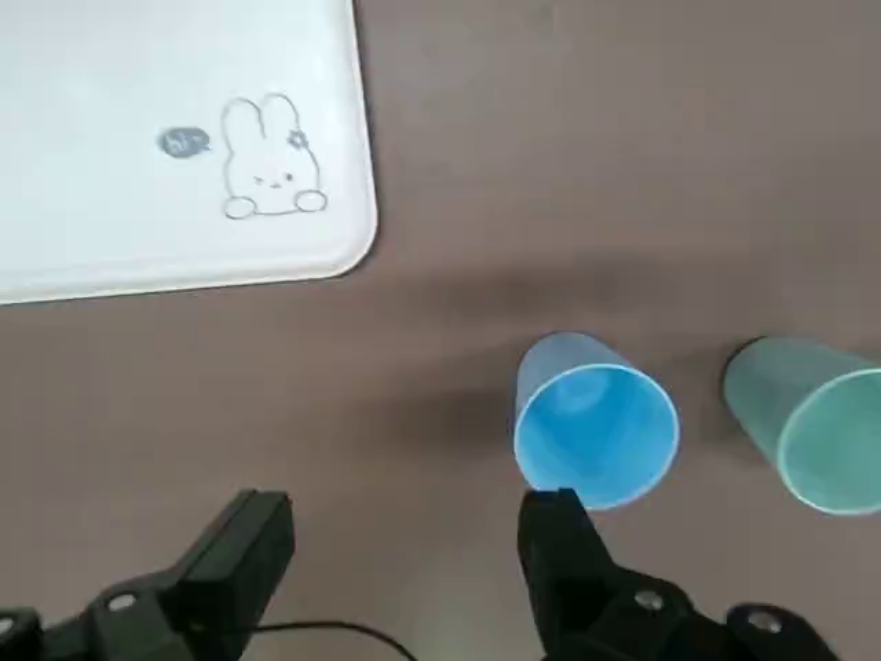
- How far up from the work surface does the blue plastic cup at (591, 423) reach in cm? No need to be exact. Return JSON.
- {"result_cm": 8}
